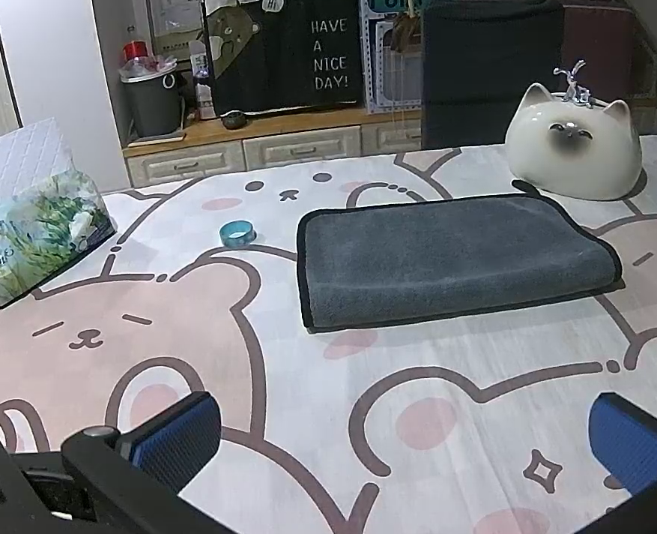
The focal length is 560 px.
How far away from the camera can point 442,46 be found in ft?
4.072

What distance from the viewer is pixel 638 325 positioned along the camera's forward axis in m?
0.448

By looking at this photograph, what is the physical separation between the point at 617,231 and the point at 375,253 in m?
0.278

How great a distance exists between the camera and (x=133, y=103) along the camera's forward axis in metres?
2.189

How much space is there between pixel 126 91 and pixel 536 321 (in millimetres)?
2134

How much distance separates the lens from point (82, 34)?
1902 millimetres

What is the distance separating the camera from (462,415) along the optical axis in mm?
397

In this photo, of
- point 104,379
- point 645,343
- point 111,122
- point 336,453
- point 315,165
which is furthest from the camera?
point 111,122

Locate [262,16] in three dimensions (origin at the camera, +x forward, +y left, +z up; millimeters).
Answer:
(2049, 282, 979)

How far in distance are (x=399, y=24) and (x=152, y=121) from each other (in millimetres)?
1087

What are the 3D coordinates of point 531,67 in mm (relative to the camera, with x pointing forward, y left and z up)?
(1317, -514, 522)

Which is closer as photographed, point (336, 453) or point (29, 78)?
point (336, 453)

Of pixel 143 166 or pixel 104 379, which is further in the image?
pixel 143 166

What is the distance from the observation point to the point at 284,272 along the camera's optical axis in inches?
22.23

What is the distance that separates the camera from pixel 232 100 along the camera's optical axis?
225.1 centimetres

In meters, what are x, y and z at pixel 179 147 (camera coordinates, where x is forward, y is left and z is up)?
(2.229, 0.624, 0.488)

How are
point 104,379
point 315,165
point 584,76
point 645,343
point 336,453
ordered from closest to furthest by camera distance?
point 336,453
point 645,343
point 104,379
point 315,165
point 584,76

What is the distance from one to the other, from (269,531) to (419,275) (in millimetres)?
272

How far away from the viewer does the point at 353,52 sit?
214.5cm

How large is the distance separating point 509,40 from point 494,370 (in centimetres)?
110.4

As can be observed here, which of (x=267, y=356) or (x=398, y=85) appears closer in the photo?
(x=267, y=356)

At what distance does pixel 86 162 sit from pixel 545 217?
2.119 meters

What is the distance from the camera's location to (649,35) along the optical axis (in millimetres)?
2053
